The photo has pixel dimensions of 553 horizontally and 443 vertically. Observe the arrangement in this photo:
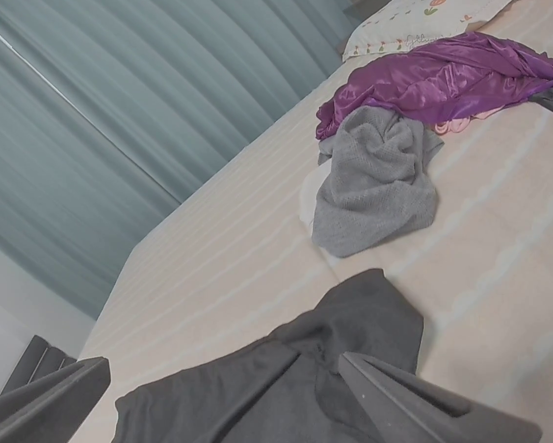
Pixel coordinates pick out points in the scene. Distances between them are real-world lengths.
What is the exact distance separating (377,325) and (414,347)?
0.108ft

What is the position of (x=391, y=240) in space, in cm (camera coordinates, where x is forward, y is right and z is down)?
(30.1, 13.8, 2.2)

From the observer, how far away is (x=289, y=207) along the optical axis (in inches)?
20.20

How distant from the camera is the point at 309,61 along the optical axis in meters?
1.321

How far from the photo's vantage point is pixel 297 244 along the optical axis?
1.346 ft

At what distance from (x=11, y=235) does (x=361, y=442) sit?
261.1cm

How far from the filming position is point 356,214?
31.0cm

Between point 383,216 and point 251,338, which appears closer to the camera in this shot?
point 383,216

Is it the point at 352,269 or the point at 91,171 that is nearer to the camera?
the point at 352,269

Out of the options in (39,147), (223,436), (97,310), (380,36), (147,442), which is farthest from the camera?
(97,310)

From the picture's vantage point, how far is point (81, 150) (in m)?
1.282

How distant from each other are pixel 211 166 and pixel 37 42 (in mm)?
1382

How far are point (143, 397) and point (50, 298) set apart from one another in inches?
91.84

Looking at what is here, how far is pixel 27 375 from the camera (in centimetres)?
116.8

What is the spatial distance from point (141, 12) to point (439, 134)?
1514mm

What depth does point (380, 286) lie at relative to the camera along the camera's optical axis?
210 millimetres

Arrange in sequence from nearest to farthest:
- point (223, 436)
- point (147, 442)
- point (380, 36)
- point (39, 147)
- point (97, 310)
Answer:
1. point (223, 436)
2. point (147, 442)
3. point (380, 36)
4. point (39, 147)
5. point (97, 310)

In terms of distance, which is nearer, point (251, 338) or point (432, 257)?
point (432, 257)

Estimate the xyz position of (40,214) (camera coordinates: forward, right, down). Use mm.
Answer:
(1400, -1758, -79)

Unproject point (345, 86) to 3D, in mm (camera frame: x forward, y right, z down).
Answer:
(388, 117, -213)

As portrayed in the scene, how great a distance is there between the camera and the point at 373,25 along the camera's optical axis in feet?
2.626

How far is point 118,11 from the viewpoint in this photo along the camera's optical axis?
3.193ft

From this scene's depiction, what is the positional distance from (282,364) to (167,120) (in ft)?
4.759
